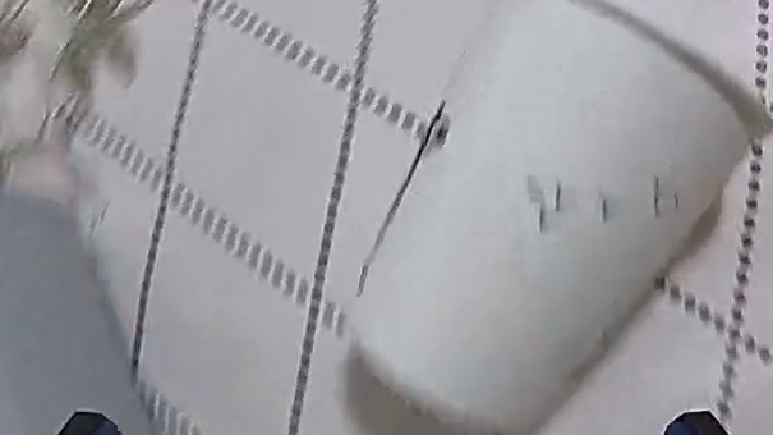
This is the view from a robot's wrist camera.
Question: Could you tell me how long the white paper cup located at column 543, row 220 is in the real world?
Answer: 3.6 inches

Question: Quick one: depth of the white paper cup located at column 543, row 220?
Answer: 5.9 inches

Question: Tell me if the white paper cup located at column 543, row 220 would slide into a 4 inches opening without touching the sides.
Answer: yes

